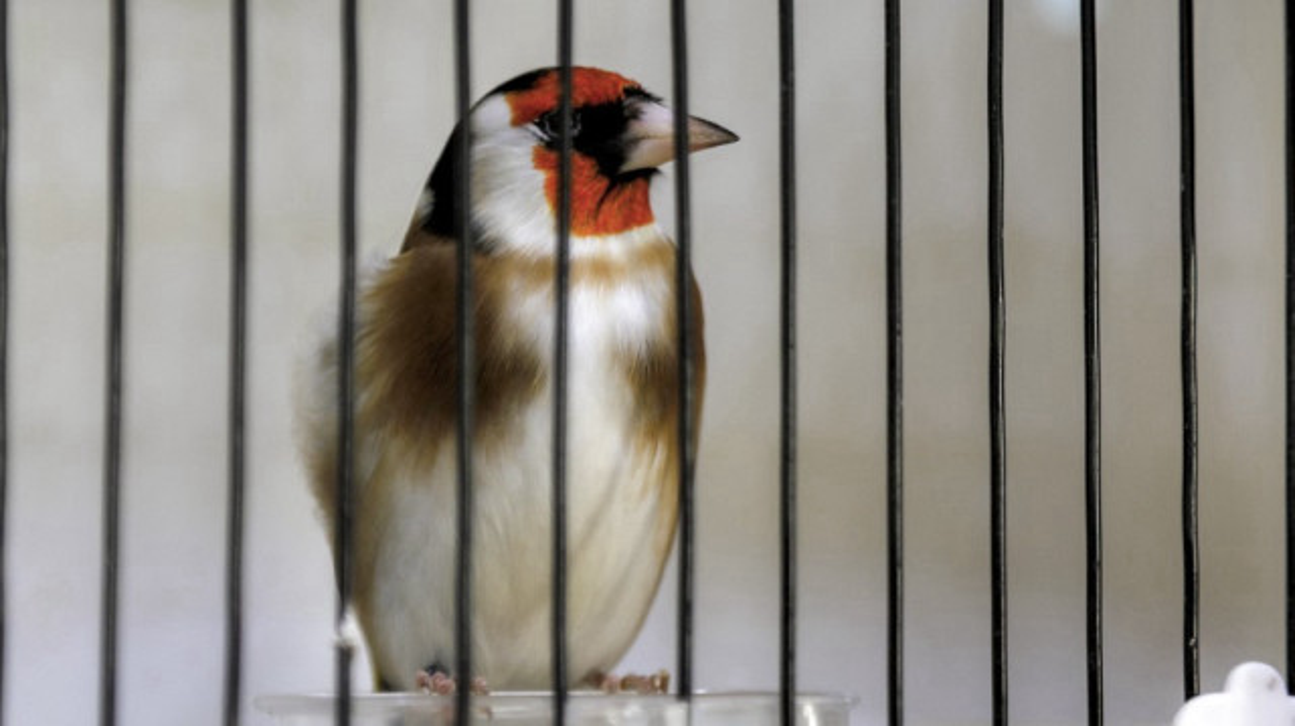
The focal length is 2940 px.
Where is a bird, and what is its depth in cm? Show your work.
Pixel: (516, 389)
Opposite edges: (456, 674), (583, 67)
Apparent size = √((583 - 456)² + (674 - 67)²) = 620 px
Real size ≈ 7.7 cm
Distance from the camera = focal length · real size / apparent size = 2940 · 7.7 / 620 = 36.5 cm
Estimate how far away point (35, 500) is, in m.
0.37
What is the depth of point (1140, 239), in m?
0.40
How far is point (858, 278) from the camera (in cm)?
39.2
